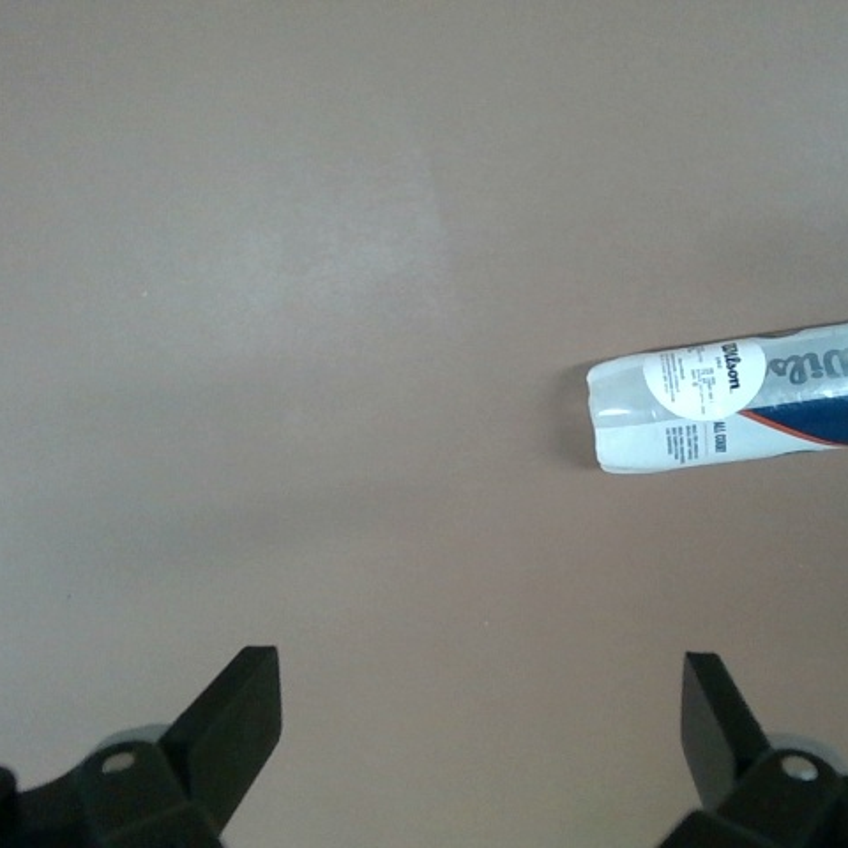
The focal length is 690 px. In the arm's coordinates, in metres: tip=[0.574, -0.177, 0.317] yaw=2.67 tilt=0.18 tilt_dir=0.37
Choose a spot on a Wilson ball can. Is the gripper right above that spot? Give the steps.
Wilson ball can: at (785, 394)
Going straight down, the gripper lands at: (567, 417)
Offset right in the picture ≈ 0.128 m
Offset up in the picture ≈ 0.028 m
Picture right, in the arm's axes = (cos(yaw), sin(yaw)) = (cos(2.67), sin(2.67)) = (-0.891, 0.454)
Picture up, in the arm's axes = (-sin(yaw), cos(yaw)) = (-0.454, -0.891)
Move = offset right · picture right + offset up · picture up = 0.128 · (-0.891, 0.454) + 0.028 · (-0.454, -0.891) = (-0.127, 0.033) m
Goal = tip + move = (0.574, -0.177) + (-0.127, 0.033) = (0.447, -0.144) m
Length of the move = √((-0.127)² + 0.033²) = 0.131 m
Lined up (within 0.02 m)? 0.131 ≥ 0.02, so no
